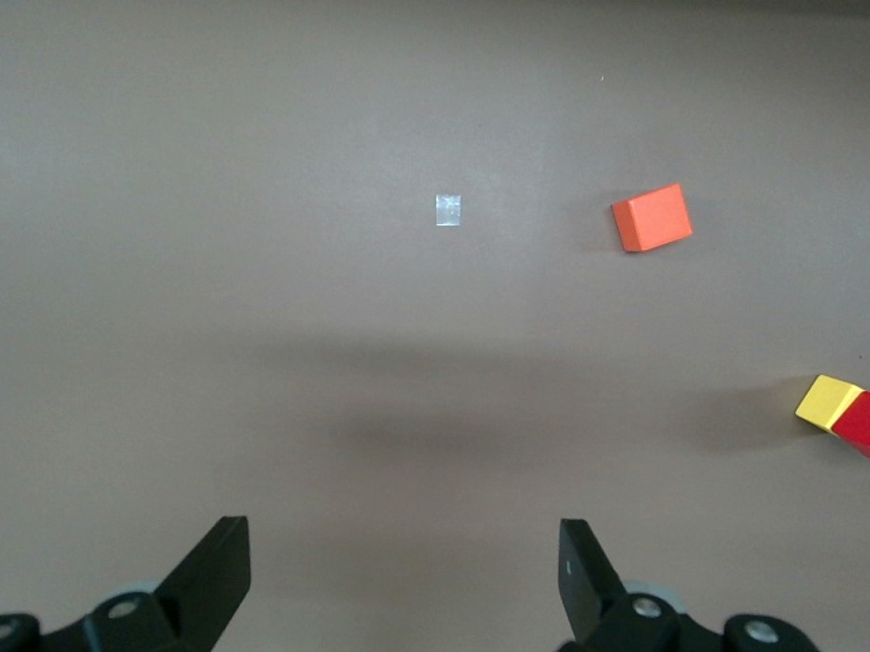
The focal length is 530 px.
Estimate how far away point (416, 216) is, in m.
0.519
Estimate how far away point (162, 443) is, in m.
0.555
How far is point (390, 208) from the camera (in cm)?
51.8
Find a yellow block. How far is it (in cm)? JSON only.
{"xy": [829, 397], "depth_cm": 52.5}
